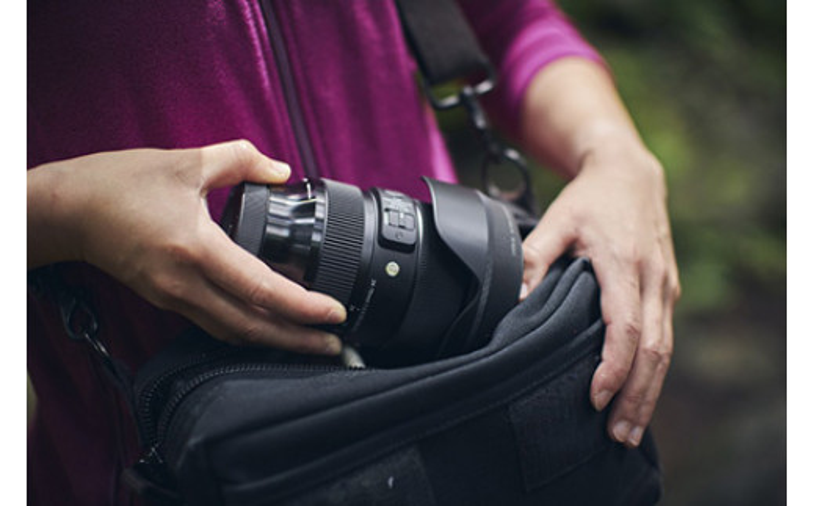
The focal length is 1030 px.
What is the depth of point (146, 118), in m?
0.532
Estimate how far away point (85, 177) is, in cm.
49.3
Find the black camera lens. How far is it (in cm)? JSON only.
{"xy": [389, 260], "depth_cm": 51.9}
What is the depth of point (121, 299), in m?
0.547
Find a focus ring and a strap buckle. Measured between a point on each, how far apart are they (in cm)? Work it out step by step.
Focus ring: pixel (340, 242), depth ≈ 51.0 cm
Strap buckle: pixel (464, 90), depth ≈ 69.6 cm
Offset in the image plane ≈ 12.7 cm
Depth offset = 69.6 - 51.0 = 18.6 cm
Distance = √(offset in the image plane² + depth offset²) = √(12.7² + 18.6²) = 22.5 cm
